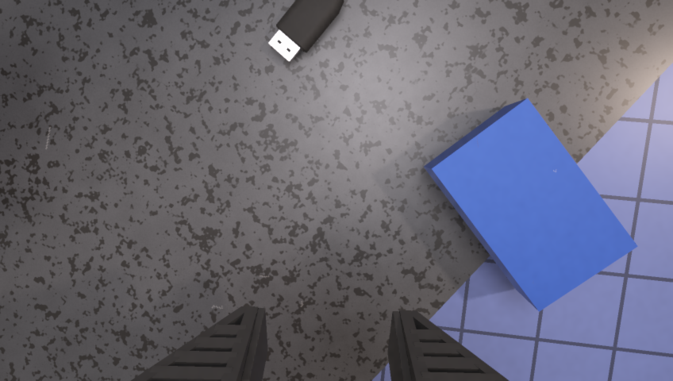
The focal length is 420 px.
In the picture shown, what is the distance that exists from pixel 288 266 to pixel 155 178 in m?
0.087

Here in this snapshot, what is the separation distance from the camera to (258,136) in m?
0.223

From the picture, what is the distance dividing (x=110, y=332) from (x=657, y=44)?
0.326 meters

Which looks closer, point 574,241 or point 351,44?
point 574,241

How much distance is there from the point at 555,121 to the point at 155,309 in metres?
0.237

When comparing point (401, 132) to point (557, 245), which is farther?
point (401, 132)

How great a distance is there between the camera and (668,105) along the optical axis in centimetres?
20.6

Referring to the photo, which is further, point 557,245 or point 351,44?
point 351,44

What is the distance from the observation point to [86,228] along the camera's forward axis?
237mm

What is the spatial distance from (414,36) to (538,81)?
66 mm

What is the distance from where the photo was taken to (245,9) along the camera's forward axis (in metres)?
0.218

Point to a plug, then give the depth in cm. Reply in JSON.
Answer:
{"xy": [303, 25], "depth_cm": 20.6}

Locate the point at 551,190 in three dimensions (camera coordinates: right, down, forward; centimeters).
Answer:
(9.4, 0.0, 18.3)

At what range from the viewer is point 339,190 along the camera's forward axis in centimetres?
22.2

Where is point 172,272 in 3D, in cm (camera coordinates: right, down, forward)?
(-9.2, 4.6, 23.5)

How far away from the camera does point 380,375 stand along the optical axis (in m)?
0.230

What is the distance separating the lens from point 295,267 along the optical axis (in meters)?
0.228

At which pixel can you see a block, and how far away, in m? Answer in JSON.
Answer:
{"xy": [530, 204], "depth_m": 0.185}

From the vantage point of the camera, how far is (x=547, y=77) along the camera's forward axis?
0.683 feet
